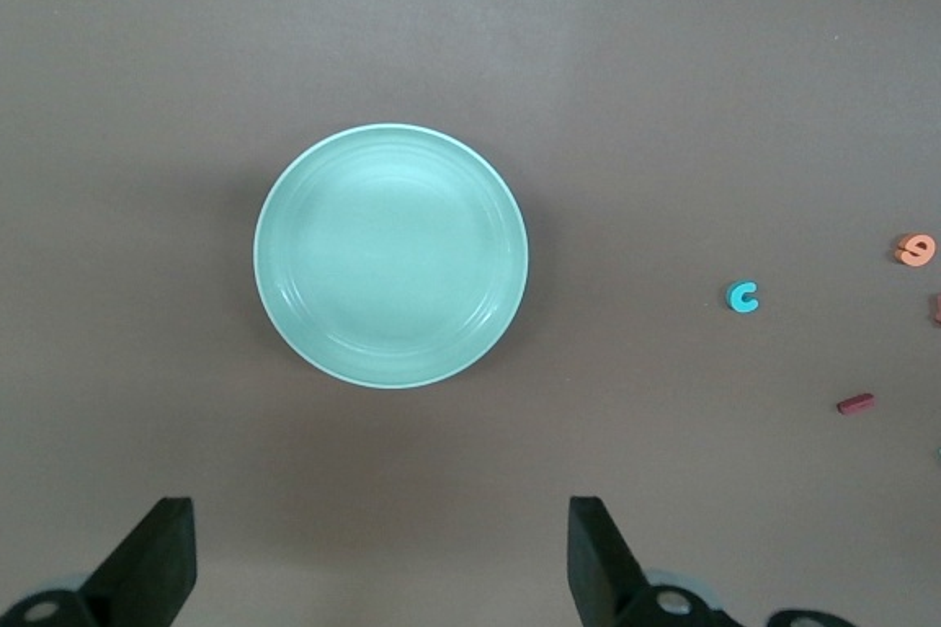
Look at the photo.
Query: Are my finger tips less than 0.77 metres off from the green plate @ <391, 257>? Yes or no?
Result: Yes.
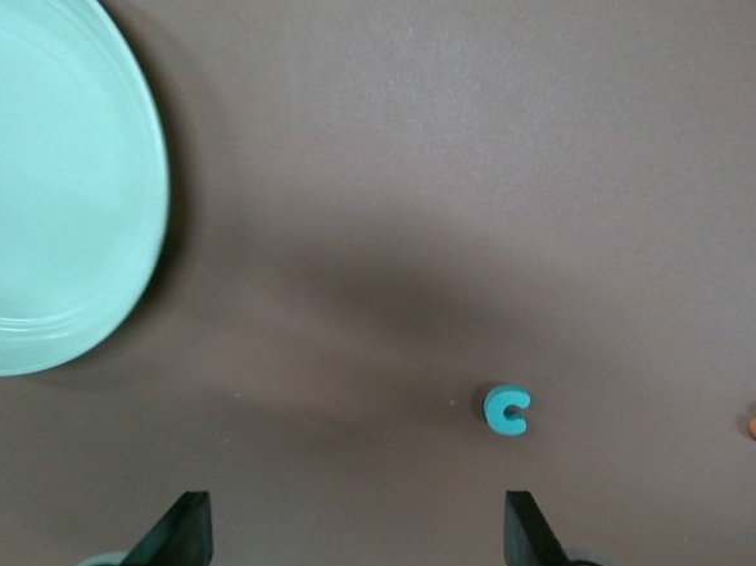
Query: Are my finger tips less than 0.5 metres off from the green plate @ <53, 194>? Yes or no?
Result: Yes.
